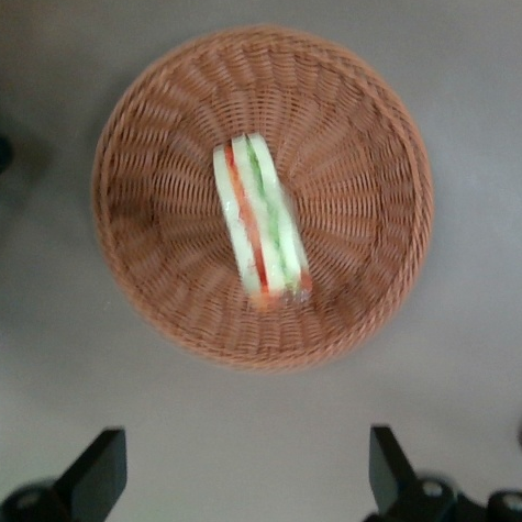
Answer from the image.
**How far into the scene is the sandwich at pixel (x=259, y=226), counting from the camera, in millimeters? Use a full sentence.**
The sandwich at pixel (x=259, y=226) has a depth from the camera of 332 millimeters.

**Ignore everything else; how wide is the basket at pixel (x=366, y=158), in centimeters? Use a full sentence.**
Width-wise, the basket at pixel (x=366, y=158) comes in at 29 centimeters.

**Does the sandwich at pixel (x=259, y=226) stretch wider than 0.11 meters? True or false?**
false

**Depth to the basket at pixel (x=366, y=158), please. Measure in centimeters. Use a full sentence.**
From the lens, the basket at pixel (x=366, y=158) is about 40 centimeters away.

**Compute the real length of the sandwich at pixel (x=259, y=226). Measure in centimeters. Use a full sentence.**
The longest visible dimension of the sandwich at pixel (x=259, y=226) is 14 centimeters.

